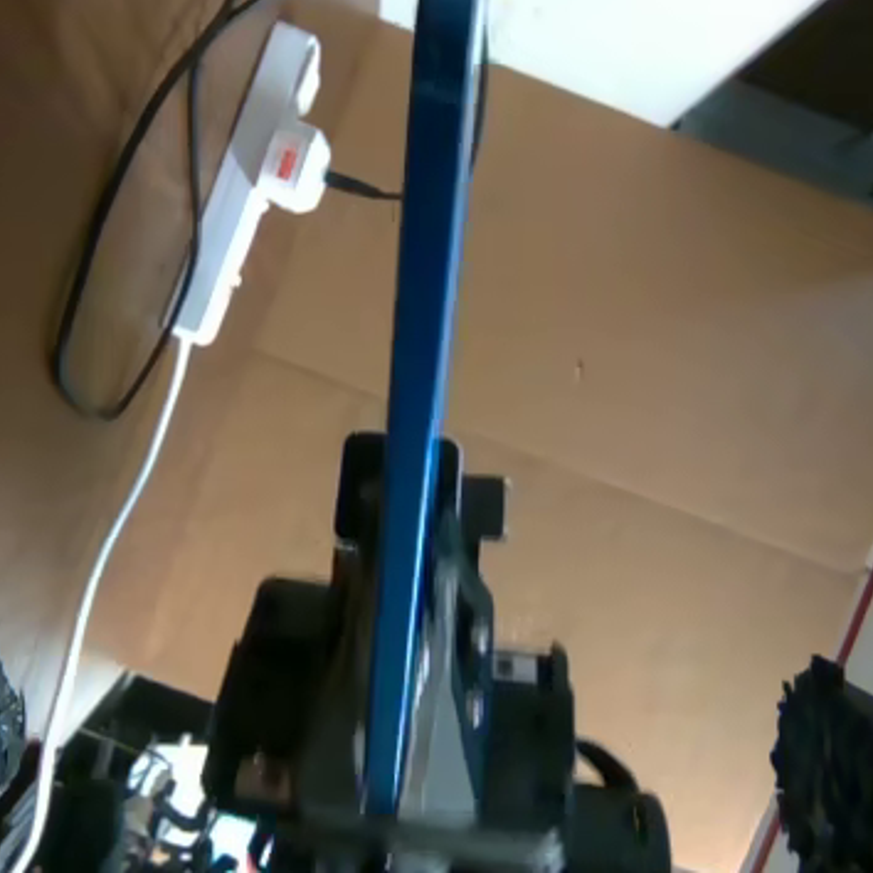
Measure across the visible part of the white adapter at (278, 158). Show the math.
Actual size ≈ 20.4 cm
Edges: (209, 344), (320, 49)
Size in pixels = √((320 - 209)² + (344 - 49)²) = 315 px
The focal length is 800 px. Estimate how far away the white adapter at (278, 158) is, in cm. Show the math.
Distance from the camera = focal length · actual size / size in pixels = 800 · 20.4 / 315 = 51.8 cm
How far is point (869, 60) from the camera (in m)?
2.127
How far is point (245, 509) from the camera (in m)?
0.966
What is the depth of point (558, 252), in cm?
92.3
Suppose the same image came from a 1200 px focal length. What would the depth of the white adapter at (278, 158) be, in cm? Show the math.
Distance from the camera = focal length · actual size / size in pixels = 1200 · 20.4 / 315 = 77.7 cm
